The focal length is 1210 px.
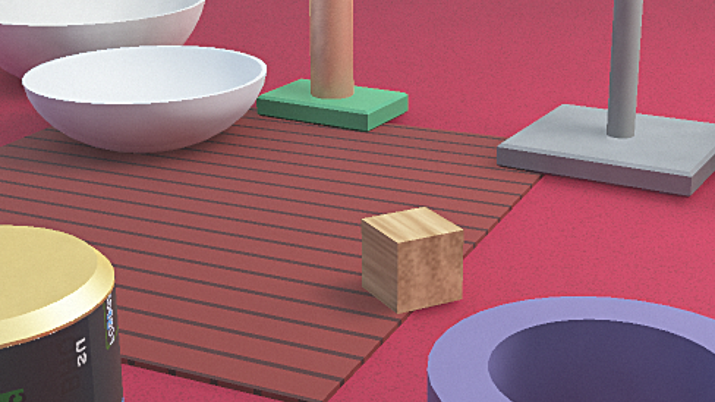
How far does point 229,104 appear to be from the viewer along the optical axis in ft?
2.390

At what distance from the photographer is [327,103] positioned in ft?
2.640

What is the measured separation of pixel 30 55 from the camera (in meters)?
0.862

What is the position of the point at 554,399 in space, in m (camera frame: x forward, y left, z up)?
(0.430, -0.069, -0.069)

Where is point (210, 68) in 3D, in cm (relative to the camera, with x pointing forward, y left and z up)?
(83.3, 10.2, 9.2)

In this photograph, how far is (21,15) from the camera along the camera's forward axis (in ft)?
3.250

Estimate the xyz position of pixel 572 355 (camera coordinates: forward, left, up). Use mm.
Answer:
(426, -74, -53)

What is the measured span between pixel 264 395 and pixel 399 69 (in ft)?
1.753

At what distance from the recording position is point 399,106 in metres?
0.822

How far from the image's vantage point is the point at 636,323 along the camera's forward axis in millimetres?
418

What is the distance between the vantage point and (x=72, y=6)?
1015mm

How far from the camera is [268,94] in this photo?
2.715ft

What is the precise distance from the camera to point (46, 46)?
854 mm
